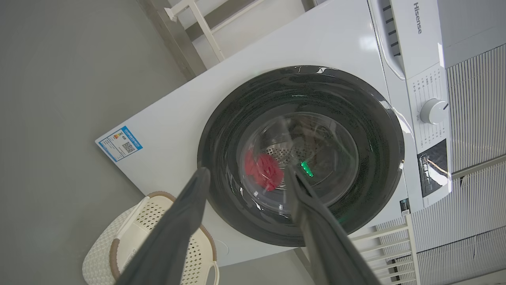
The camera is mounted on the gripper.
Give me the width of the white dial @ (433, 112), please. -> About 4.5 centimetres, judging by the image.
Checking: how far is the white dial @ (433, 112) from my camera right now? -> 37.9 centimetres or so.
